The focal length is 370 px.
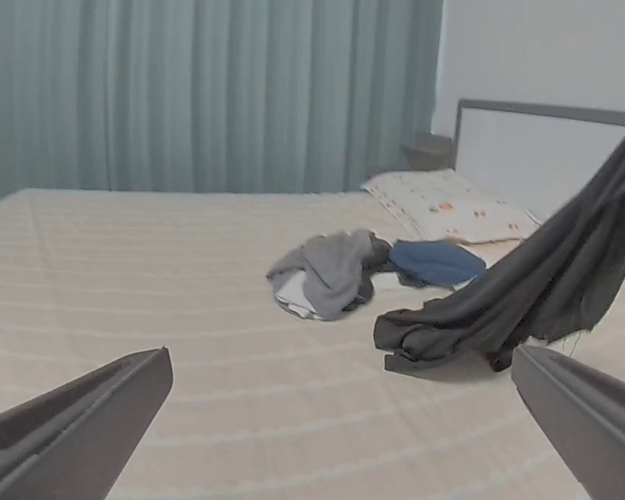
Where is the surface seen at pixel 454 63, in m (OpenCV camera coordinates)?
(0.710, -0.914, 1.616)

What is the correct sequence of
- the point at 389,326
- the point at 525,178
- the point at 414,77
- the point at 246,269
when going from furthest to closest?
1. the point at 414,77
2. the point at 525,178
3. the point at 246,269
4. the point at 389,326

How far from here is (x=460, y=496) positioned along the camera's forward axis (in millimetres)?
387

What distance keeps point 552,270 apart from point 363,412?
319mm

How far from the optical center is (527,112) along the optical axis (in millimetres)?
1136

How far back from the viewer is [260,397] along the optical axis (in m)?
0.54

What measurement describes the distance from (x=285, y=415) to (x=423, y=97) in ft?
5.99

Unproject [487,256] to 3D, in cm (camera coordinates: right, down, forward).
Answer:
(50.6, 3.0, 102.3)

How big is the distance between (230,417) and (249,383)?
0.07 m

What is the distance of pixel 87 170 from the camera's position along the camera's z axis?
167.7 cm

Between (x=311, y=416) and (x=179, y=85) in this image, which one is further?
(x=179, y=85)

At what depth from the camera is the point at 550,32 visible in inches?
38.35

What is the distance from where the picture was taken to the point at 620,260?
1.167 feet

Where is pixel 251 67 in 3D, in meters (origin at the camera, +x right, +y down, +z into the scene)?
(-0.305, -0.858, 1.624)

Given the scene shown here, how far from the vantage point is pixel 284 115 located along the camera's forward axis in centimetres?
174.2

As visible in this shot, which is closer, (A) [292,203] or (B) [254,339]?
(B) [254,339]

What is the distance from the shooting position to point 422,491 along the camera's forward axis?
399 mm

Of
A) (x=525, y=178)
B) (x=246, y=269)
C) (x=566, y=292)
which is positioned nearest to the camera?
(x=566, y=292)

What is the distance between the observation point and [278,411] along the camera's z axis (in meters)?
0.52

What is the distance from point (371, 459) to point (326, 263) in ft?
1.33

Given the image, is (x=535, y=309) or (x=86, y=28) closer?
(x=535, y=309)

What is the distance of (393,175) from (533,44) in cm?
77.5

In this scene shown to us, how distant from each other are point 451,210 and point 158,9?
156.4 centimetres
